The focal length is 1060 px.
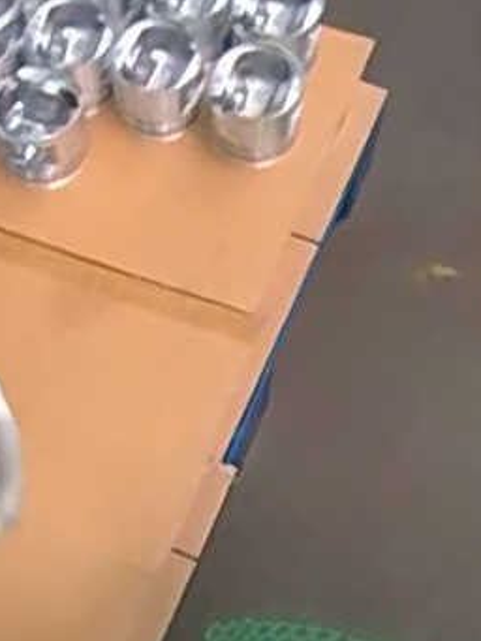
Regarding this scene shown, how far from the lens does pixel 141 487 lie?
1.216m

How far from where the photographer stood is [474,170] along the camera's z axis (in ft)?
5.736

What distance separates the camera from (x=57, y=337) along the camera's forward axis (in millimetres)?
1261

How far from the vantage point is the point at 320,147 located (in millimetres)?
1504

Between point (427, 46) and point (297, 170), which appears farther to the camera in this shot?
point (427, 46)

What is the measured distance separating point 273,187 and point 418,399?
48.7 centimetres

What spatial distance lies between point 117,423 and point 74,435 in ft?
0.177

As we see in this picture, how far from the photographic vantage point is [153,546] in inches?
46.94

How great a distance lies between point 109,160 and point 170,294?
0.895 ft

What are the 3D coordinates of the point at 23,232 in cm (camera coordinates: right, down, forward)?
(-26.3, -10.6, 129.1)

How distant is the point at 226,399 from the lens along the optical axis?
121.7cm

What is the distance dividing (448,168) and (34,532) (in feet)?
3.125

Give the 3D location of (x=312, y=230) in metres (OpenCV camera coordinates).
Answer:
(0.094, -0.116, 1.431)

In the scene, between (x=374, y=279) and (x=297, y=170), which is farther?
(x=374, y=279)

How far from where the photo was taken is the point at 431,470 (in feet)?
5.632

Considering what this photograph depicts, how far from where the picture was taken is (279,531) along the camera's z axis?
5.947 ft

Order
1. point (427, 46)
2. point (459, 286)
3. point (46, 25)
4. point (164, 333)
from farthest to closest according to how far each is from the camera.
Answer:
point (427, 46), point (459, 286), point (46, 25), point (164, 333)

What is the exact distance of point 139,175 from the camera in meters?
1.425

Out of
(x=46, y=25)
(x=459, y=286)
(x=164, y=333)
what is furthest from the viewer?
(x=459, y=286)

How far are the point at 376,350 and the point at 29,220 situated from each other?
70.9 centimetres

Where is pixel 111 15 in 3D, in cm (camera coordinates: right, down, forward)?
(-16.3, -37.8, 137.9)

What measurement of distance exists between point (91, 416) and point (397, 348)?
685mm
